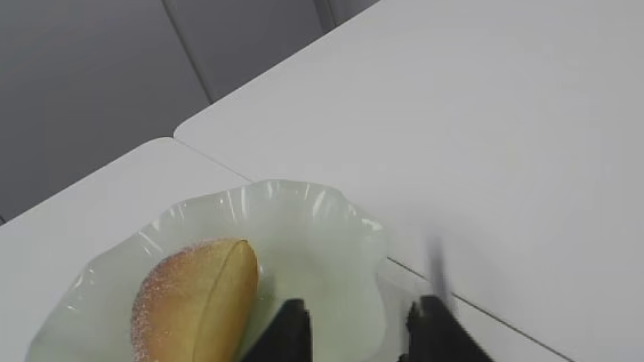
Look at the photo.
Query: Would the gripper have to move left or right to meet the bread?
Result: Left.
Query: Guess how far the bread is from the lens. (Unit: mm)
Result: Approximately 328 mm.
